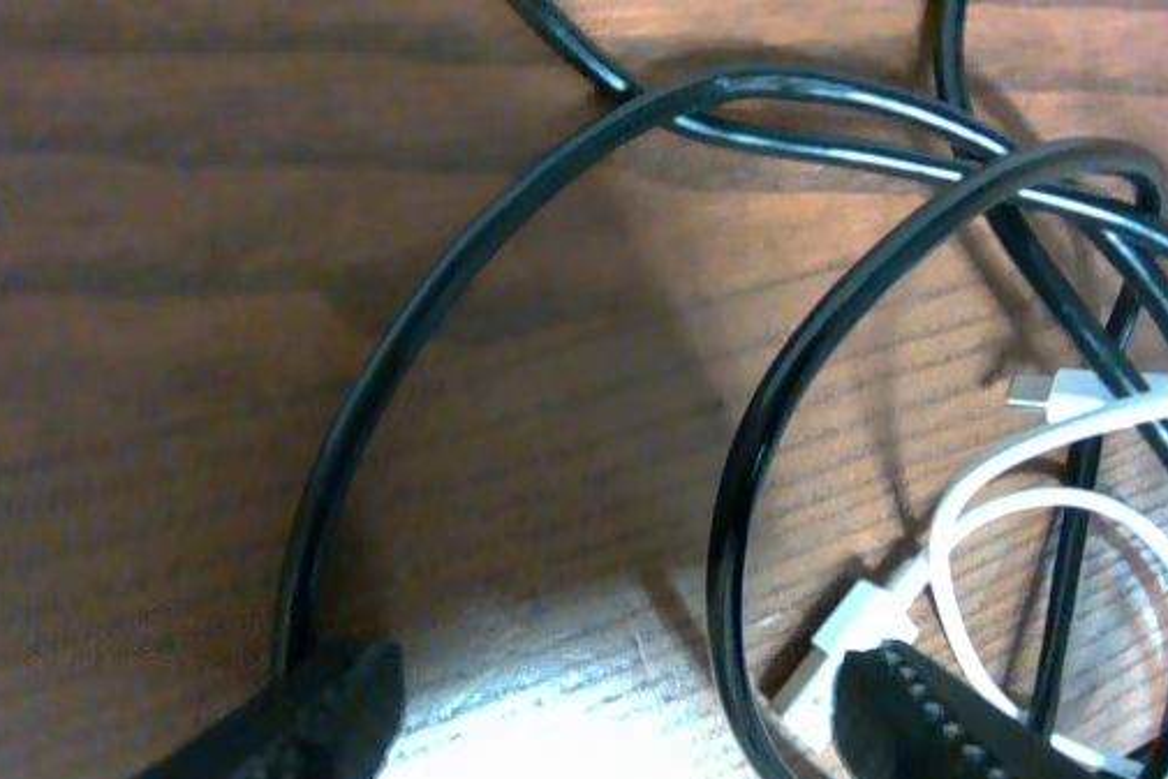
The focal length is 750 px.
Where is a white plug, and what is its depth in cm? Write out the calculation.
Position in the image: (870, 616)
Edge pixels: (789, 727), (926, 561)
Size in the image = sqrt((926 - 789)^2 + (727 - 561)^2) = 215 px
Real size ≈ 3.6 cm
Depth = focal length * real size / size in the image = 750 * 3.6 / 215 = 12.6 cm
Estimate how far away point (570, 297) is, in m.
0.104
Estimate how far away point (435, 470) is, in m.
0.099
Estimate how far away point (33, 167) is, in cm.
8.1
